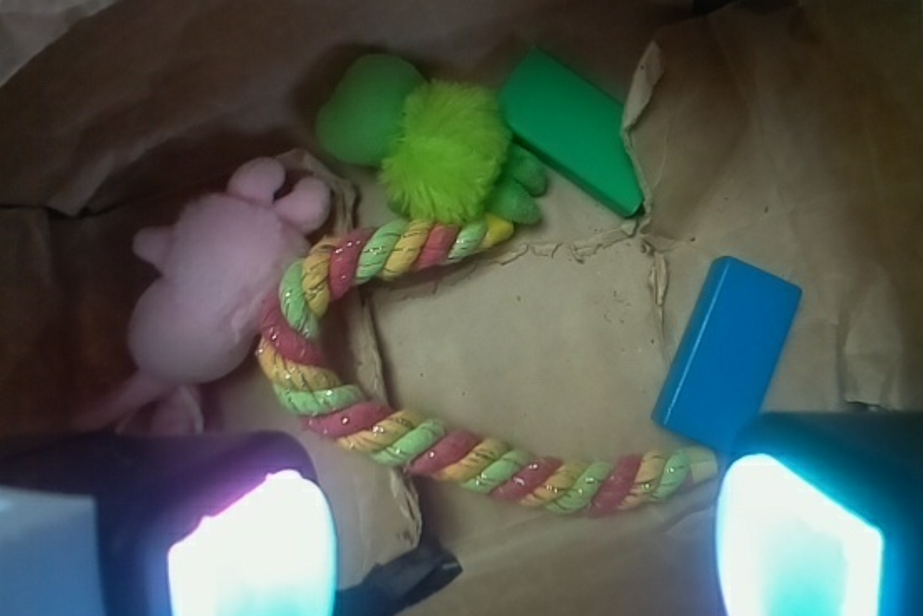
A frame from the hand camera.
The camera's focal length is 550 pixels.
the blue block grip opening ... 1.2 in
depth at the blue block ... 7.3 in
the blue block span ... 2.4 in
